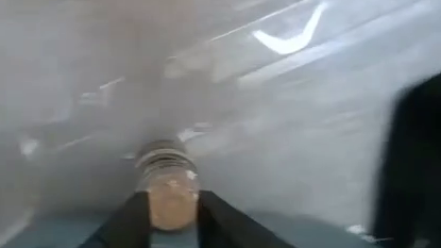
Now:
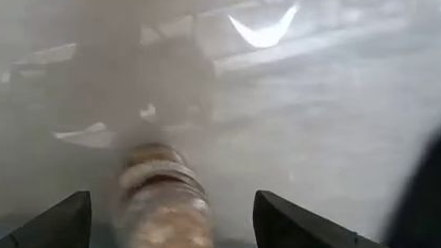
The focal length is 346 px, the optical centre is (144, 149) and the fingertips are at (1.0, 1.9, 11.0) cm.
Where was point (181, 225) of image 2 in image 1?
[175, 188]
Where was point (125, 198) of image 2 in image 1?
[139, 175]
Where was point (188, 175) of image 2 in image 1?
[184, 157]
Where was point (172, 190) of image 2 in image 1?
[169, 166]
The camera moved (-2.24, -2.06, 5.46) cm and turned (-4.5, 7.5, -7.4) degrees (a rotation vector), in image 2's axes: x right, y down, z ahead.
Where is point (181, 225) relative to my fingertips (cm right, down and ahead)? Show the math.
Match in image 1: (175, 188)
Lens distortion: small
With the camera's turn undone = (175, 188) rotated by (4.5, -7.5, 7.4) degrees = (126, 161)
Disparity in y = 161 - 225 = -64 px
Pixels from centre = 161 - 149 = 12 px
Depth = (focal length * move down - pixels from centre * move ahead) / disparity = (346 * (-2.06) - 12 * 5.46) / (-64) = (-712.76 - 65.52) / (-64) = -778.28 / (-64) = 12.2 cm
Right of the camera = (x - centre x) * depth / focal length = (181 - 144) * 12.2 / 346 = 1.3 cm
Down from the camera = (y - centre y) * depth / focal length = (225 - 149) * 12.2 / 346 = 2.7 cm
From the fingertips = (right, down, depth) - fingertips = (1.3, 2.7, 12.2) - (1.0, 1.9, 11.0) = (0.3, 0.8, 1.2) cm
Between the fingers? maybe
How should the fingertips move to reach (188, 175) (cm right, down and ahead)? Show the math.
Match in image 1: (184, 157)
Lens distortion: small
With the camera's turn undone = (184, 157) rotated by (4.5, -7.5, 7.4) degrees = (139, 132)
Disparity in x = 139 - 188 = -49 px
Pixels from centre = 139 - 144 = -5 px
Depth = (focal length * move right - pixels from centre * move ahead) / disparity = (346 * (-2.24) - (-5) * 5.46) / (-49) = (-775.04 - (-27.3)) / (-49) = -747.74 / (-49) = 15.3 cm
Right of the camera = (x - centre x) * depth / focal length = (188 - 144) * 15.3 / 346 = 1.9 cm
Down from the camera = (y - centre y) * depth / focal length = (175 - 149) * 15.3 / 346 = 1.1 cm
From the fingertips = (right, down, depth) - fingertips = (1.9, 1.1, 15.3) - (1.0, 1.9, 11.0) = (0.9, -0.8, 4.3) cm
Between the fingers? no
